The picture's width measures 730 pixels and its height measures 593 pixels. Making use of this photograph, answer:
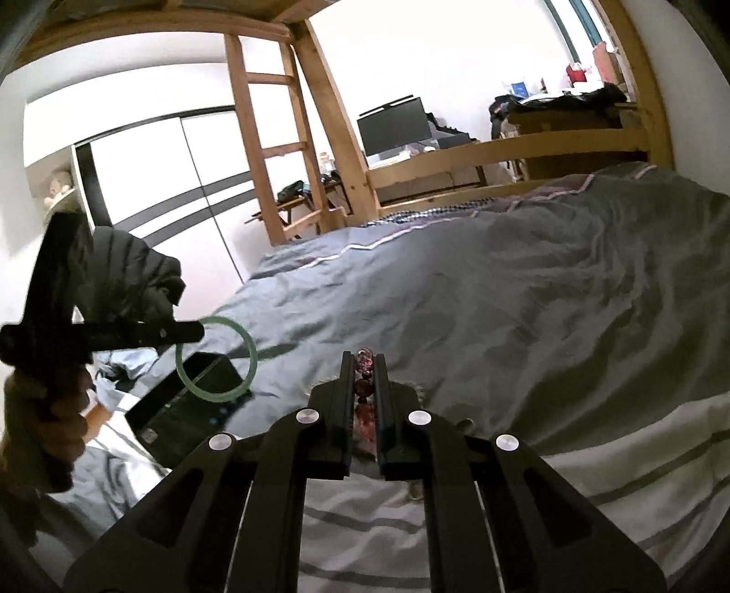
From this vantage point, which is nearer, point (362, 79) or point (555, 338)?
point (555, 338)

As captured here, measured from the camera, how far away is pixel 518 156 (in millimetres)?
682

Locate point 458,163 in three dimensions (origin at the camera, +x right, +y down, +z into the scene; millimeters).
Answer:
(290, -412, 780)

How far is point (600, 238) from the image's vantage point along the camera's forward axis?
1.067ft

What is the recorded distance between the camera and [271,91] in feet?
6.888

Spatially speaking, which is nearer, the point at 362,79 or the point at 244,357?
the point at 244,357

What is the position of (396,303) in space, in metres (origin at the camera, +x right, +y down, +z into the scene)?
(0.045, 0.011, 0.411)

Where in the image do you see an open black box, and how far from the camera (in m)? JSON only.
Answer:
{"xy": [191, 401], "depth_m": 0.283}

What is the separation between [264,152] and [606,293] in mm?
879

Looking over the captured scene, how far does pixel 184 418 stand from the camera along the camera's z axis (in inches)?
10.54

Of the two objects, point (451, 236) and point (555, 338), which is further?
point (451, 236)

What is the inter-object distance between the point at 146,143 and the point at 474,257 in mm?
2512

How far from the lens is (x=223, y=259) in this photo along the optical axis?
226.0 centimetres

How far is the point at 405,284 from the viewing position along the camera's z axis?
0.444m

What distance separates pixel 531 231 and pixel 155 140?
260.9 centimetres

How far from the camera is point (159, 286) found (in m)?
1.173

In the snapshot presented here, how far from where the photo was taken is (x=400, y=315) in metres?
0.386

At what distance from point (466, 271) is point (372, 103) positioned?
6.932ft
